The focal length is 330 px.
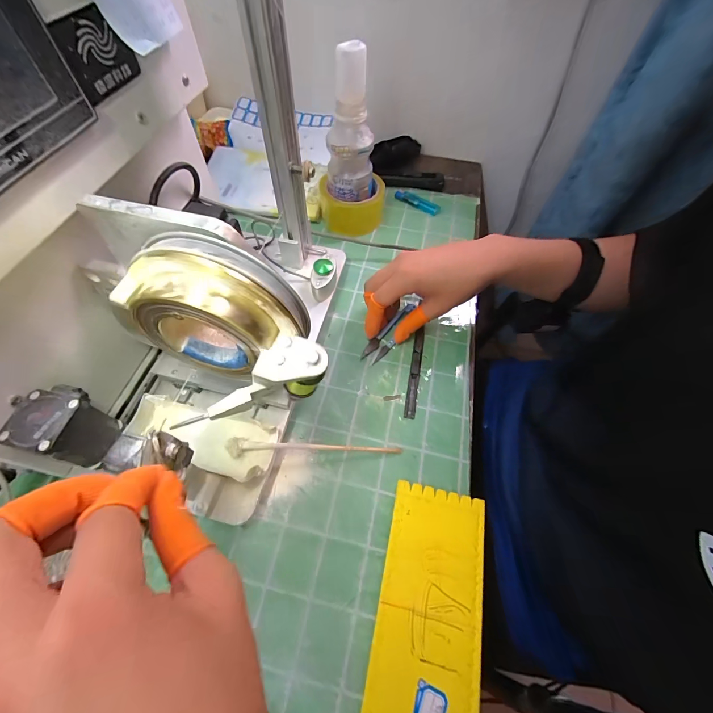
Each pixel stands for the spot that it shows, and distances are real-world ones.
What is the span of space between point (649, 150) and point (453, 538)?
1.775ft

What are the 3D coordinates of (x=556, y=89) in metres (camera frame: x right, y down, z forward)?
(0.327, -0.435, 0.536)

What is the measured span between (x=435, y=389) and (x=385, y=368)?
62mm

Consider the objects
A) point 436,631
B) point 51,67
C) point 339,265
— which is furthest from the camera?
point 339,265

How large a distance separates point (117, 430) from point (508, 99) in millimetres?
732

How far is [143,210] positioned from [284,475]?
9.73 inches

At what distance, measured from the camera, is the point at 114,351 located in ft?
1.005

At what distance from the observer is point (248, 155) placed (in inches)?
22.27

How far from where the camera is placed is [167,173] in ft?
1.022

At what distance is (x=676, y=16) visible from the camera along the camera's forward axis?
0.378 m

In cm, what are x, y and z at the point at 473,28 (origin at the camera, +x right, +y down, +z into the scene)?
(16.6, -46.7, 46.7)

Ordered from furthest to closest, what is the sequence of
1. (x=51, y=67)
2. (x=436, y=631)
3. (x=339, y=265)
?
(x=339, y=265)
(x=436, y=631)
(x=51, y=67)

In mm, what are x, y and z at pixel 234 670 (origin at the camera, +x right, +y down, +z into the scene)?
(-47, 122, 128)

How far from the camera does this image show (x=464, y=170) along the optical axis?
602 millimetres

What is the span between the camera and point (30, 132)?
181mm

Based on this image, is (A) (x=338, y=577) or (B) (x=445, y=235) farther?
(B) (x=445, y=235)

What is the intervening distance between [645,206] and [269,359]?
679 millimetres

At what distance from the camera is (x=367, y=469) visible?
32.8 centimetres

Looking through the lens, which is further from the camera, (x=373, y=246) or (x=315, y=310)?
(x=373, y=246)

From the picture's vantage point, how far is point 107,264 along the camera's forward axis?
0.256m

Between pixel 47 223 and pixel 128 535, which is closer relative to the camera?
pixel 128 535

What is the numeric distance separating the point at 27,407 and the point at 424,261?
35.0 cm

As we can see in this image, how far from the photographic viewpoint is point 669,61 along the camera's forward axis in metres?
0.387
